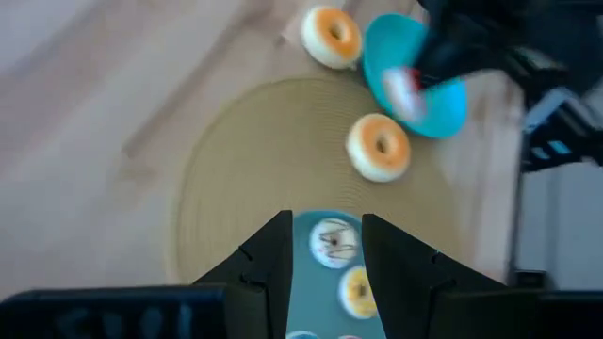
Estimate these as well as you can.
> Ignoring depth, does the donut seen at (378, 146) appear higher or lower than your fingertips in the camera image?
higher
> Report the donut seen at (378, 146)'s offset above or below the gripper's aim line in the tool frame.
4.0 centimetres down
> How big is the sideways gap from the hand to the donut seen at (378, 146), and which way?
7.8 centimetres to the right
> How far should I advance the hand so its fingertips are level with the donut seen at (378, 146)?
26.0 centimetres
